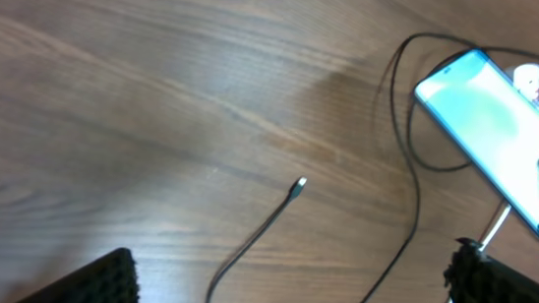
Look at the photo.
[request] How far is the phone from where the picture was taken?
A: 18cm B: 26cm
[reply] B
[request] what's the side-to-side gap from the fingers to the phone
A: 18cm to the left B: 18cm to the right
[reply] B
